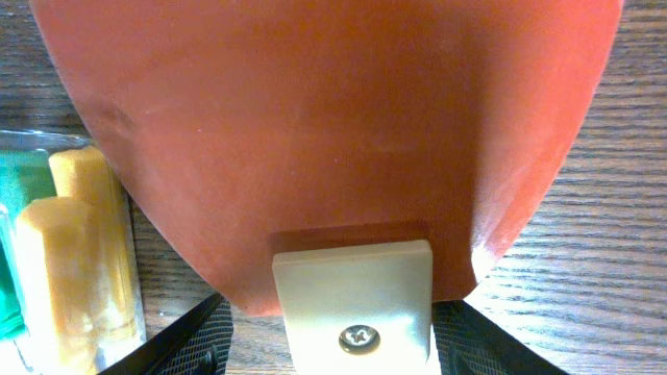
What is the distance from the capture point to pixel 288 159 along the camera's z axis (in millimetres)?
67

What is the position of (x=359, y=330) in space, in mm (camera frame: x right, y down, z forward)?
(7, 34, 79)

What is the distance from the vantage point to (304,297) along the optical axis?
73 mm

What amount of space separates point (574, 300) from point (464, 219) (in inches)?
2.12

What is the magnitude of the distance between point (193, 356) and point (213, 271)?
0.018 m

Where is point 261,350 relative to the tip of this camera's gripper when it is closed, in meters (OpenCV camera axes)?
(-0.021, 0.015, 0.008)

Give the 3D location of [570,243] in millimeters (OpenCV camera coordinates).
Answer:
(63, 15, 89)

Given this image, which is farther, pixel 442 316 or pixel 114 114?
pixel 442 316

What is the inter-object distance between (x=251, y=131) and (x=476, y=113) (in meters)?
0.043

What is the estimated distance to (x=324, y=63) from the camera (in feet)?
0.201

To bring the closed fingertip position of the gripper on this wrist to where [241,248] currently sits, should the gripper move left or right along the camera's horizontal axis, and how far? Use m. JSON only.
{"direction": "left", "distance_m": 0.020}

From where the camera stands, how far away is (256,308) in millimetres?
81

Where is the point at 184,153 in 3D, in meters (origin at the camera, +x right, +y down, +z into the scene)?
(-0.029, -0.007, 0.067)

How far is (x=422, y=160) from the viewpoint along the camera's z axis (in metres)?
0.067

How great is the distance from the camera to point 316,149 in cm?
6.6

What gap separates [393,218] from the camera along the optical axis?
71 mm

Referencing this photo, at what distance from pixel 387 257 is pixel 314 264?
1.5 centimetres

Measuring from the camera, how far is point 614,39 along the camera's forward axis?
7.0cm

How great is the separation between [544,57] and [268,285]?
7.3cm

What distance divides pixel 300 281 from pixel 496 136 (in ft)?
0.161

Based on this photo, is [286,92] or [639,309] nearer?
[286,92]

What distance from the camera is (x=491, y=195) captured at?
0.071 metres

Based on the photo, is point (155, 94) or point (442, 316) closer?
point (155, 94)

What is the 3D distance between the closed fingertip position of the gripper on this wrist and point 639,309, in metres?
0.090
